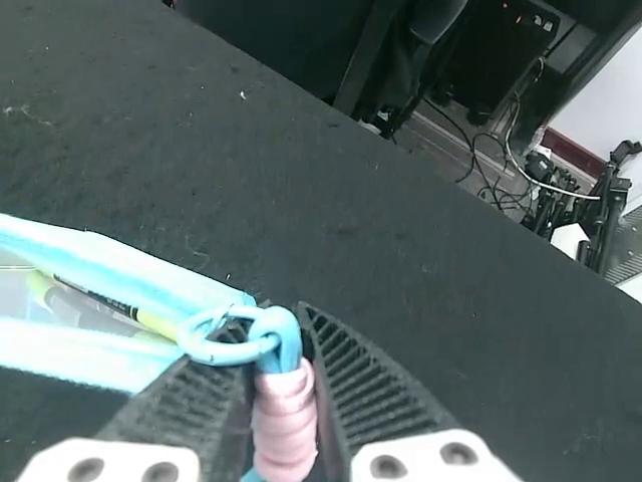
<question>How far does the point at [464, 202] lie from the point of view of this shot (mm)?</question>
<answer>412 mm.</answer>
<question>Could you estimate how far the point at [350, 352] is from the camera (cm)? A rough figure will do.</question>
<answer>11 cm.</answer>
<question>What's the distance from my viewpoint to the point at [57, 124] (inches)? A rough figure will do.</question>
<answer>14 in.</answer>
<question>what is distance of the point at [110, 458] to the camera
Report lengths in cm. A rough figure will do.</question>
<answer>7 cm.</answer>
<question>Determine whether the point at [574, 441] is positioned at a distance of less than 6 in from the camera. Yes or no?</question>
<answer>No.</answer>
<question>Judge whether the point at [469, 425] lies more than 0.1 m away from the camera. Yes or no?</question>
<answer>Yes.</answer>
